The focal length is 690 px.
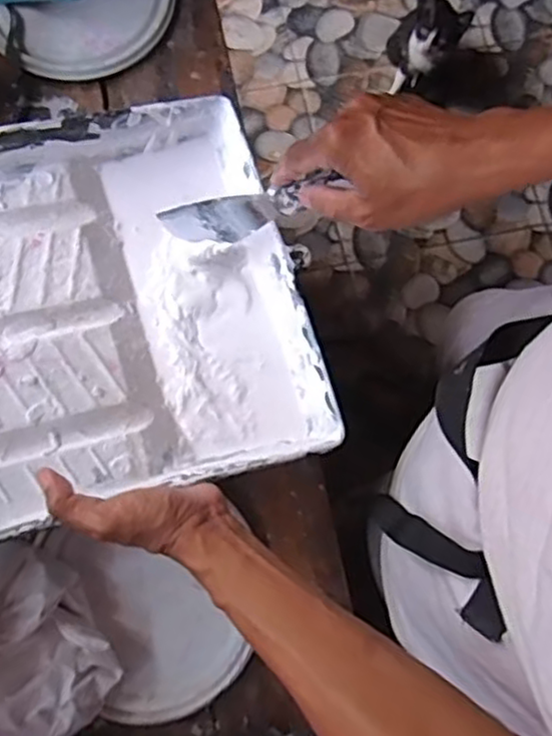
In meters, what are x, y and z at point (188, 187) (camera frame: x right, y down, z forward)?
(-0.076, -0.155, 0.570)

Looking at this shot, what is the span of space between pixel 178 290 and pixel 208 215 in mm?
75

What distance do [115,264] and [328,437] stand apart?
0.216 m

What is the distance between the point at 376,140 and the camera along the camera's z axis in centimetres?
37.1

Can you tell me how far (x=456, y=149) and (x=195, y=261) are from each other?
0.810 feet

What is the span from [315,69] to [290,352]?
110.5 centimetres

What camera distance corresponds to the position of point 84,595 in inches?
21.37

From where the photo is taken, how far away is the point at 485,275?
1400 millimetres

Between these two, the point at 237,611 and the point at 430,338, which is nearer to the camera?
the point at 237,611

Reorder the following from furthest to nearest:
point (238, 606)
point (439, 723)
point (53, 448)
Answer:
1. point (53, 448)
2. point (238, 606)
3. point (439, 723)

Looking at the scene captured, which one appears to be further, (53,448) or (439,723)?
(53,448)

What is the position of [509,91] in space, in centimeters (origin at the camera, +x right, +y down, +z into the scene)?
(49.0, -59.6, 148.0)

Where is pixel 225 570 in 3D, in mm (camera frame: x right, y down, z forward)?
(-32, 118, 422)

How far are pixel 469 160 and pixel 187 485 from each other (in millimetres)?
268

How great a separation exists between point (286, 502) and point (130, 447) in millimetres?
140

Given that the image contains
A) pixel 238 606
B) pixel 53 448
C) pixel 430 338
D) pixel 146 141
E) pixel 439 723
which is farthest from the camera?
pixel 430 338

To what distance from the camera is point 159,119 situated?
541mm

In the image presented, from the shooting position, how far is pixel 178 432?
1.769 ft

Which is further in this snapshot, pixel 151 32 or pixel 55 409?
pixel 151 32

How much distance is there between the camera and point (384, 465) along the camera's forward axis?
3.657 ft

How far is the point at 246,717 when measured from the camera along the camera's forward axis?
1.806 ft

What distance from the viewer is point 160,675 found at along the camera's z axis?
54.3 centimetres

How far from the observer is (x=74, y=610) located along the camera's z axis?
528 mm
